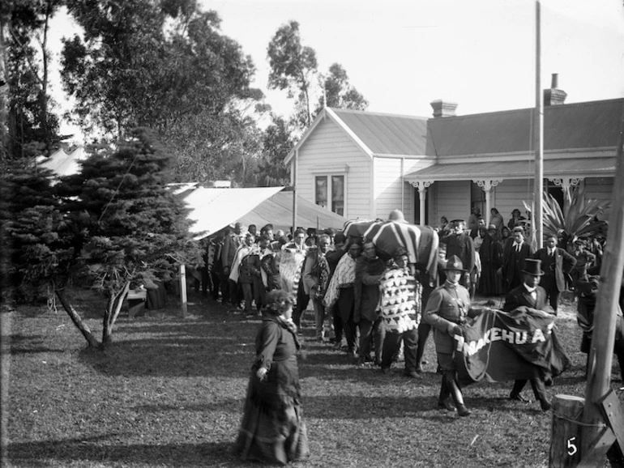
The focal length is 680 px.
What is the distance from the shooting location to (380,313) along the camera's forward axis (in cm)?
923

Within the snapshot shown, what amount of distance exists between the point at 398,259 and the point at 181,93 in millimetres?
8169

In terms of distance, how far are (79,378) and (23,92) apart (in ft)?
23.4

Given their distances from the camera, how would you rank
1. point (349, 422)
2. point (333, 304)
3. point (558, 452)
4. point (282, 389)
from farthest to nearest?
point (333, 304) → point (349, 422) → point (282, 389) → point (558, 452)

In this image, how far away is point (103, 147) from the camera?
9664 millimetres

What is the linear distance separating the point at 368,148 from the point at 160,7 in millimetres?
10574

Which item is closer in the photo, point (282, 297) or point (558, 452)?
point (558, 452)

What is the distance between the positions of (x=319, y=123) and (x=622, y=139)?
1956 cm

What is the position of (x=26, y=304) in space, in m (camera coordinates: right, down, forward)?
(-4.28, 1.06, 10.19)

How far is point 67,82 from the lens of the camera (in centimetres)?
1402

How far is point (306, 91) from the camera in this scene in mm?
19016

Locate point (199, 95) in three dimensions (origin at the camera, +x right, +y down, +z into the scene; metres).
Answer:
(-2.52, -3.11, 15.30)

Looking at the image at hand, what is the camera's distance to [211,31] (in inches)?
528

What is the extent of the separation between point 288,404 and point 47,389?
13.3 feet

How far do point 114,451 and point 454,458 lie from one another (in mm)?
3119

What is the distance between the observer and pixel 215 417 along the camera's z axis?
287 inches

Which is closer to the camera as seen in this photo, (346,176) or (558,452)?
(558,452)

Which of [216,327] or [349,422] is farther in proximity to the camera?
[216,327]

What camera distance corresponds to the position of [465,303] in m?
7.74

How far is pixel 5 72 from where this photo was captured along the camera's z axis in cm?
968

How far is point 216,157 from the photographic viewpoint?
20.1 m

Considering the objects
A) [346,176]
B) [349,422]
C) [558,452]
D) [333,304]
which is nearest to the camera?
[558,452]

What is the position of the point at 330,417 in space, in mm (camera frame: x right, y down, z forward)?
(198, 1992, 7383)
